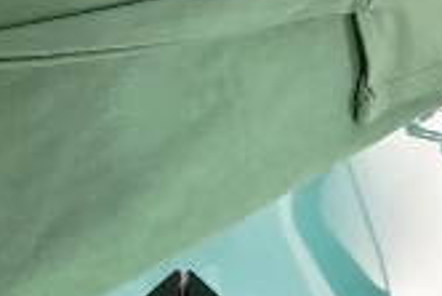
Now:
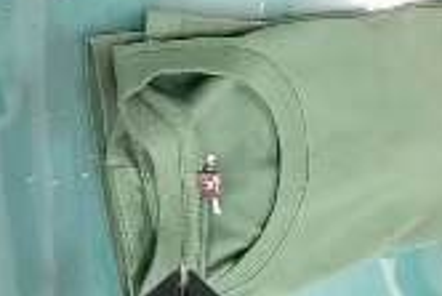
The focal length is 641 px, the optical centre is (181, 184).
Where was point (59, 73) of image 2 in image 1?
out of view
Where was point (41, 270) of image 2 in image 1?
out of view
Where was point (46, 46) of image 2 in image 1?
out of view
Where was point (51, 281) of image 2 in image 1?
out of view
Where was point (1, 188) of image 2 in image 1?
out of view
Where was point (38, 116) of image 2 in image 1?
out of view
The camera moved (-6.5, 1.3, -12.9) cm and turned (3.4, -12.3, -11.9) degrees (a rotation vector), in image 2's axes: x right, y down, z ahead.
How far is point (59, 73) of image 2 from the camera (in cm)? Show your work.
Same point in image 1: out of view, so can't triangulate
Depth ≈ 36.7 cm
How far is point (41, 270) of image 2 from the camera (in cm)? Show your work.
Same point in image 1: out of view, so can't triangulate
Depth ≈ 39.1 cm
